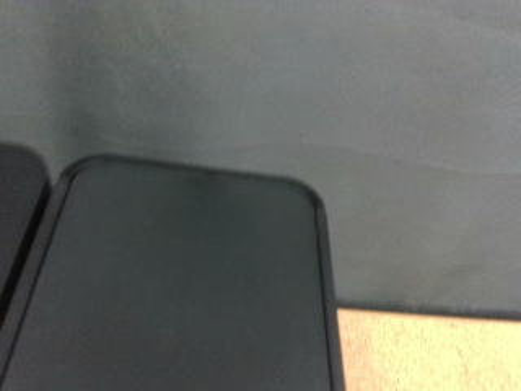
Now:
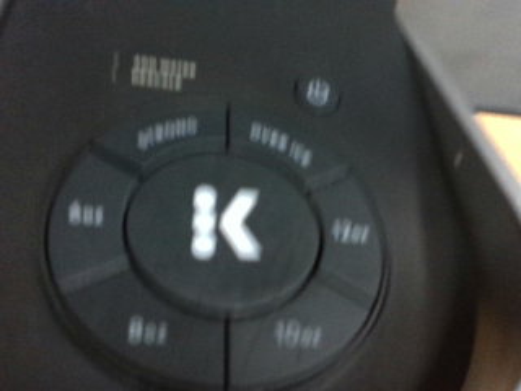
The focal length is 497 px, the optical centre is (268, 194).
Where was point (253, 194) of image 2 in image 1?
out of view
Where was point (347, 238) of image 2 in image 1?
out of view
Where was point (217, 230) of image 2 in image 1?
out of view
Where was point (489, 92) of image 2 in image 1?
[488, 300]
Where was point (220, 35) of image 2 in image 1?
out of view
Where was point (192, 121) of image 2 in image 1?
out of view
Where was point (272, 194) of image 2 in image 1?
out of view
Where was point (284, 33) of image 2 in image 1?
out of view
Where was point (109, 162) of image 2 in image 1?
out of view
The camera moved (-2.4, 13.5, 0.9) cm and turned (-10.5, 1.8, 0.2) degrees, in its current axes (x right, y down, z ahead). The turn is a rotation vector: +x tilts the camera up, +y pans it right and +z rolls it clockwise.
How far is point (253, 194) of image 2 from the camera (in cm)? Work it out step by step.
In image 1: out of view, so can't triangulate
Estimated depth ≈ 10.5 cm
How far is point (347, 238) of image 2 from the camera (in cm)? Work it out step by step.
In image 1: out of view, so can't triangulate
Estimated depth ≈ 10.4 cm
